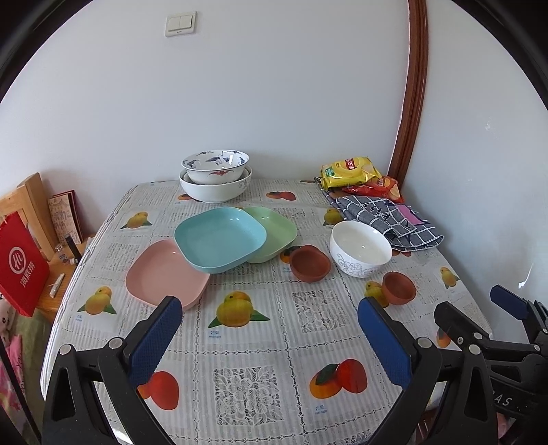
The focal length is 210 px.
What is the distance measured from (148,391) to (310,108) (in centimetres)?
77.0

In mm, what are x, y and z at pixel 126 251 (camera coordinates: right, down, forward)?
(-295, 27, 361)

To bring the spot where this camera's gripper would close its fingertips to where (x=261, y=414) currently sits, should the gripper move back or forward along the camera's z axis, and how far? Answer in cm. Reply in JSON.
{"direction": "forward", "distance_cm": 5.1}

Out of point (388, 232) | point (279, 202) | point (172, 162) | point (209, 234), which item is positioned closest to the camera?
point (209, 234)

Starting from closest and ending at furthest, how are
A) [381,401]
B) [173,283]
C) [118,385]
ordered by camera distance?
[118,385]
[381,401]
[173,283]

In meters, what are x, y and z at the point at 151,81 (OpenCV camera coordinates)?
(-0.354, -0.468, 0.420)

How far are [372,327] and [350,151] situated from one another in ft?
2.374

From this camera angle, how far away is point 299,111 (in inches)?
22.43

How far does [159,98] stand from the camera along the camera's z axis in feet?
1.513

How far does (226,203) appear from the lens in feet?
1.747

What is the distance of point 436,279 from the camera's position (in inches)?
14.60

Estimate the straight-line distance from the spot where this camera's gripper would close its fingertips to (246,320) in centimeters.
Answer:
18.0

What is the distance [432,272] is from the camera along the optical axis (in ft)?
1.271

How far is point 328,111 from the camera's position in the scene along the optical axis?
578mm

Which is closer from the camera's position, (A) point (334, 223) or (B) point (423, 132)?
(A) point (334, 223)

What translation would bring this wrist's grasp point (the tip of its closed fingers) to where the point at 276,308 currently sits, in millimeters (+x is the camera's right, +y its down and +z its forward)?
(10, 71, 178)

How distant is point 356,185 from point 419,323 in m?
0.447

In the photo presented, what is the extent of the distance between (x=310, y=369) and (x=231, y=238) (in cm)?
25.1

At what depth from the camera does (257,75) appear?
0.481 metres

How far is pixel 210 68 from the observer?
0.443m

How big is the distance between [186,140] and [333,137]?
477 millimetres

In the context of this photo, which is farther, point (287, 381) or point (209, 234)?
point (209, 234)

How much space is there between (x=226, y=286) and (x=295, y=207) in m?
0.292

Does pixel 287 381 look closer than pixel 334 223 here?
Yes

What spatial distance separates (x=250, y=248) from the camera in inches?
13.57

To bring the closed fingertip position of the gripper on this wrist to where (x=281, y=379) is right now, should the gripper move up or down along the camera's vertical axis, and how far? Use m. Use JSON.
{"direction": "down", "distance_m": 0.141}

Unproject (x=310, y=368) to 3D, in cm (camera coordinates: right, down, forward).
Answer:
(5.2, 16.9, 23.4)
